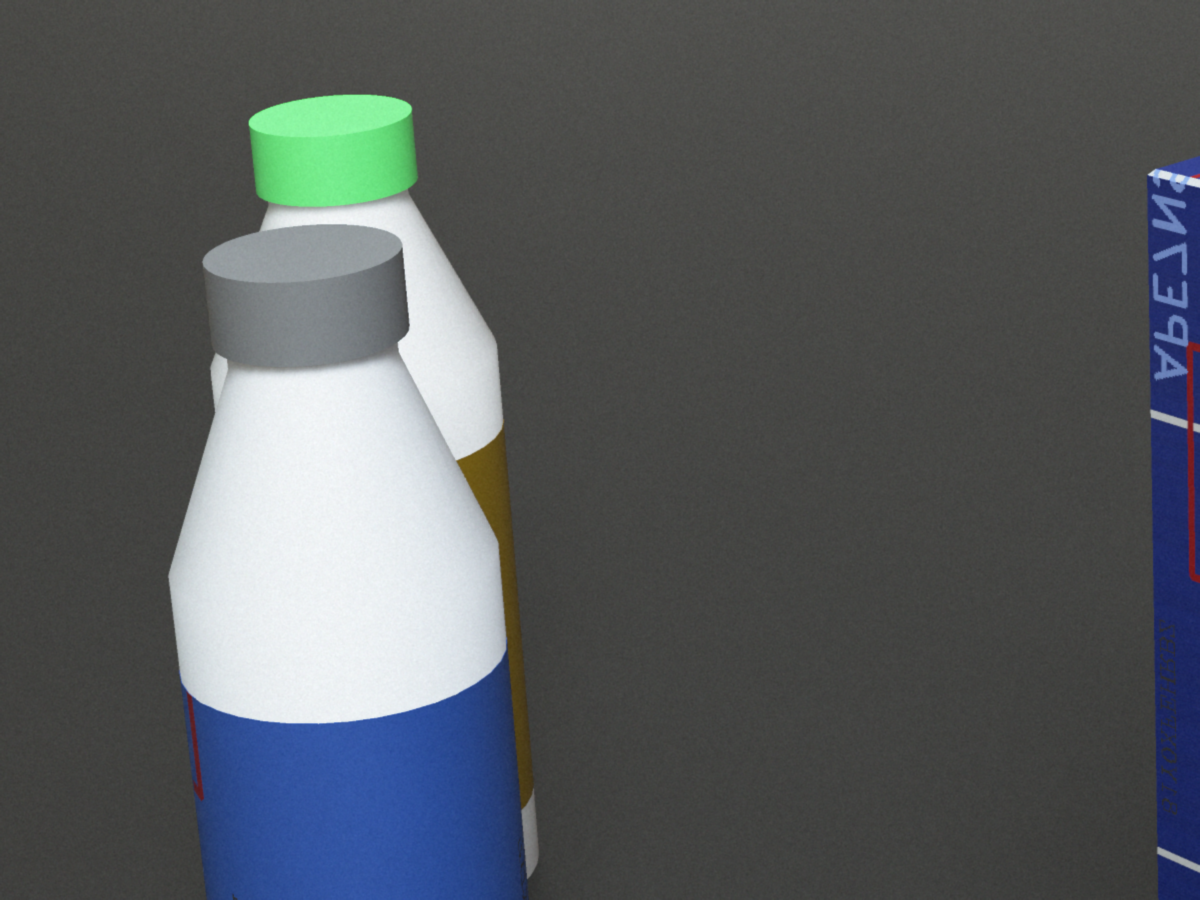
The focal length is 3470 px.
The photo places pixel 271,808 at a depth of 21 in.
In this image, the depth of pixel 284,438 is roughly 20 in.
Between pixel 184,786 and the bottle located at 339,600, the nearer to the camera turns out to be the bottle located at 339,600.
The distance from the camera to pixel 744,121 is 48 in.
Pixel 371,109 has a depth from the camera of 25 in.
